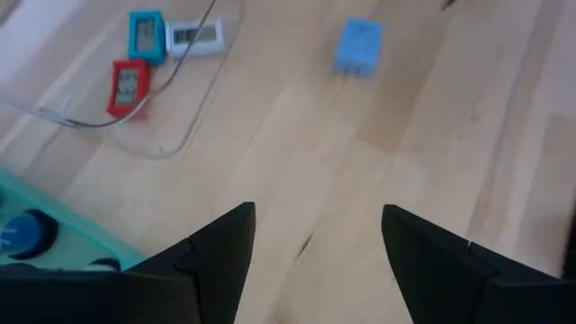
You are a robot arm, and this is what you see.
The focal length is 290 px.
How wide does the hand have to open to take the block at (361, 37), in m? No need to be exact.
I'd say 0.04 m.
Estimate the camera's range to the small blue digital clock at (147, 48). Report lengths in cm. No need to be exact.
32 cm, roughly.
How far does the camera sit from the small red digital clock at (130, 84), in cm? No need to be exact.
31 cm or so.
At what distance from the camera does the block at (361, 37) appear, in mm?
Approximately 323 mm.
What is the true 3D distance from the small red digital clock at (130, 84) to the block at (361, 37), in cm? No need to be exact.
About 26 cm.
